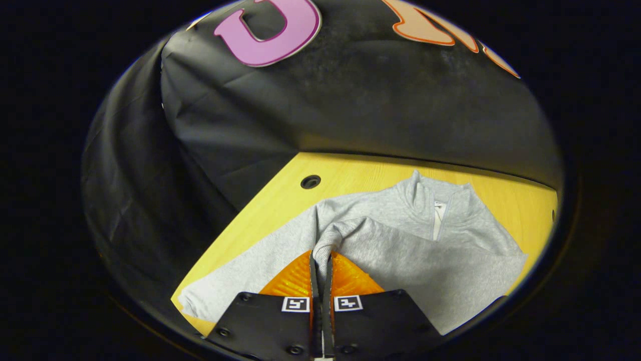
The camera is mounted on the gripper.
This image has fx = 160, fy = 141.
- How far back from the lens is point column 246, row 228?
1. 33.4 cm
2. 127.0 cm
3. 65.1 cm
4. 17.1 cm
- 1. 33.4 cm
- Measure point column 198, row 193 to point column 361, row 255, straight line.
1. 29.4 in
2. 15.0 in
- 1. 29.4 in
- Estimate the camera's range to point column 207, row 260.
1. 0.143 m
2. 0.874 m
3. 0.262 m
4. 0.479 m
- 3. 0.262 m
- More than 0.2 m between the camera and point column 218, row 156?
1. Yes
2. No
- 1. Yes
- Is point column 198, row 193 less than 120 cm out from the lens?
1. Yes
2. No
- 1. Yes
